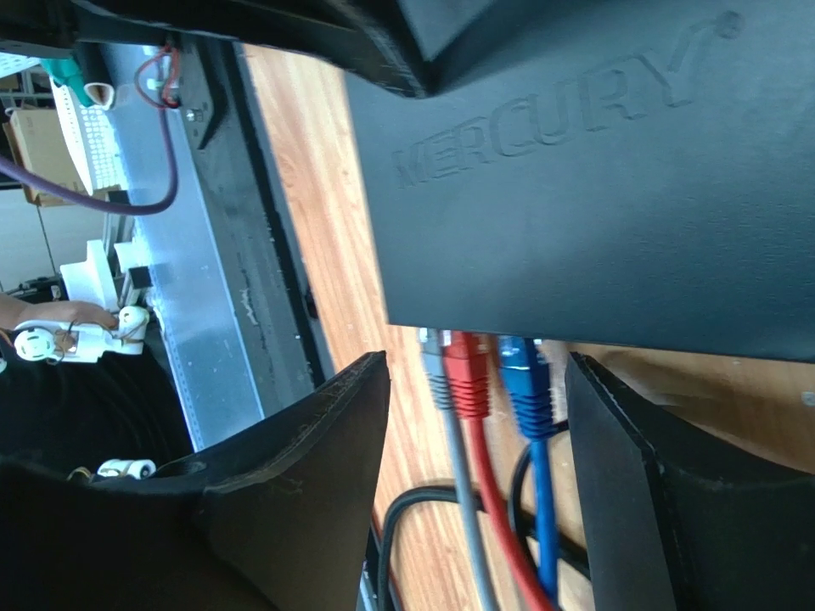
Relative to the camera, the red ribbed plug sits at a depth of eighteen centimetres.
